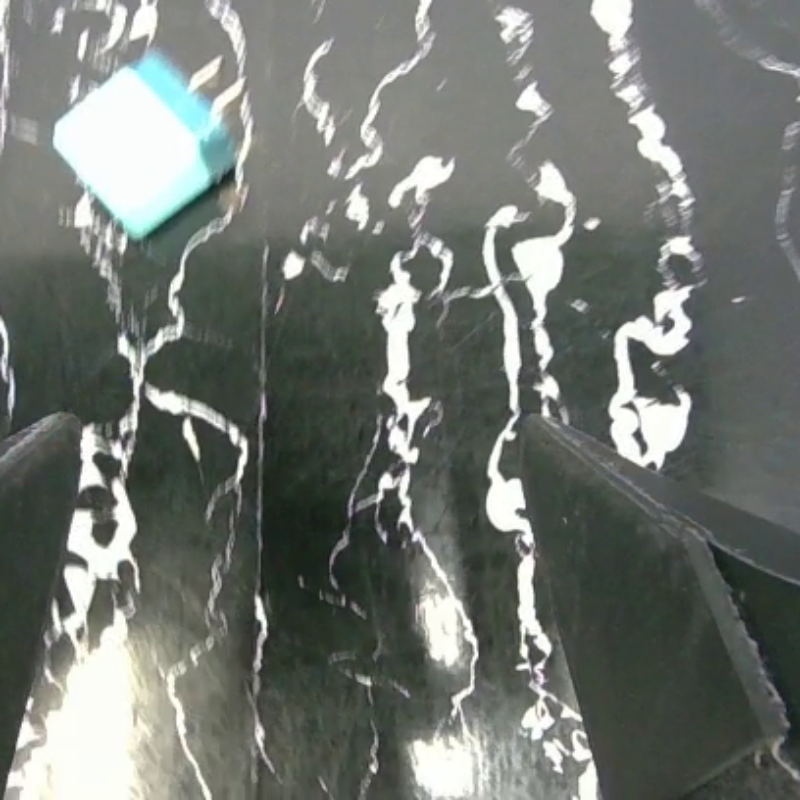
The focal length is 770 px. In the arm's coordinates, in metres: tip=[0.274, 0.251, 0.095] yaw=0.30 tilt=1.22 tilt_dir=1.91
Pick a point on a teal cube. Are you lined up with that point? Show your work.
Teal cube: pixel (148, 144)
Where the gripper would land if lowered straight down: (331, 501)
Offset right in the image ≈ -0.055 m
Offset up in the image ≈ 0.108 m
Image right, in the arm's axes = (cos(yaw), sin(yaw)) = (cos(0.30), sin(0.30)) = (0.955, 0.296)
Image up, in the arm's axes = (-sin(yaw), cos(yaw)) = (-0.296, 0.955)
Move = offset right × image right + offset up × image up = -0.055 × (0.955, 0.296) + 0.108 × (-0.296, 0.955) = (-0.084, 0.087) m
Goal = tip + move = (0.274, 0.251) + (-0.084, 0.087) = (0.190, 0.338) m
Distance to move = √((-0.084)² + 0.087²) = 0.121 m
Lined up (within 0.02 m)? 0.121 ≥ 0.02, so no
